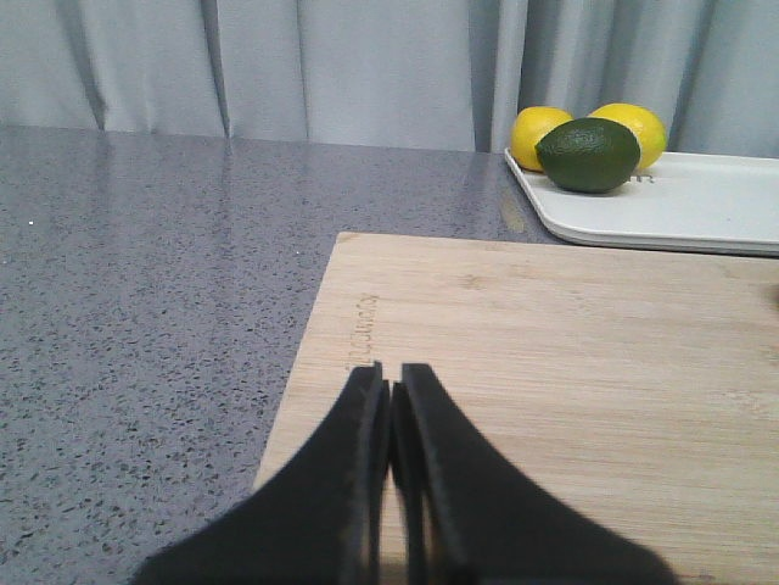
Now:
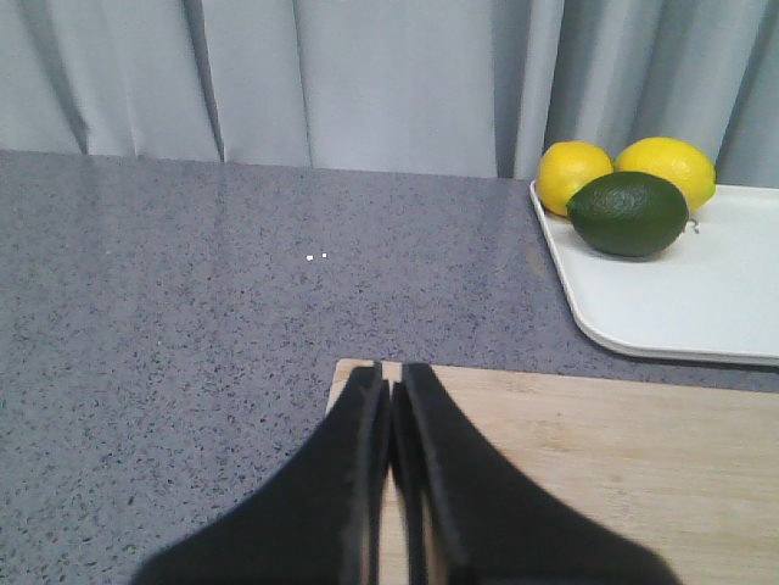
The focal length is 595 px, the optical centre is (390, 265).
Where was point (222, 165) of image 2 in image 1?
[227, 140]
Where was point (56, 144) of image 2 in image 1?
[76, 121]
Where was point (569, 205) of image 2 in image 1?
[537, 147]
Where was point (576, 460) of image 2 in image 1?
[543, 284]
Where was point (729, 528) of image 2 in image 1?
[671, 318]
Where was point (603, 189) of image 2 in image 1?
[565, 130]
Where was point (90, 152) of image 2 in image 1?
[107, 129]
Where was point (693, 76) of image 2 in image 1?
[643, 59]
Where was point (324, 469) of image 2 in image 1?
on the gripper
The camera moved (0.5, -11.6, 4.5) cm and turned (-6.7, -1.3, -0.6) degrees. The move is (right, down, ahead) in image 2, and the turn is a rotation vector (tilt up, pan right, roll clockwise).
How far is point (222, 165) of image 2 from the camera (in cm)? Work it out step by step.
Match in image 1: (227, 140)
Lens distortion: small
Corrected for the turn = (227, 140) rotated by (6.7, 1.3, 0.6) degrees = (238, 64)
Disparity in y = 64 − 165 = -101 px
Pixels from centre = 64 − 265 = -201 px
Depth = (focal length × move down − pixels from centre × move ahead) / disparity = (595 × (-11.6) − (-201) × 4.5) / (-101) = (-6902 − (-904.5)) / (-101) = -5997.5 / (-101) = 59.4 cm
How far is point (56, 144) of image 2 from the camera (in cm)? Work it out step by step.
Match in image 1: (76, 121)
Lens distortion: small
Corrected for the turn = (76, 121) rotated by (6.7, 1.3, 0.6) degrees = (84, 44)
Disparity in y = 44 − 144 = -100 px
Pixels from centre = 44 − 265 = -221 px
Depth = (focal length × move down − pixels from centre × move ahead) / disparity = (595 × (-11.6) − (-221) × 4.5) / (-100) = (-6902 − (-994.5)) / (-100) = -5907.5 / (-100) = 59.1 cm
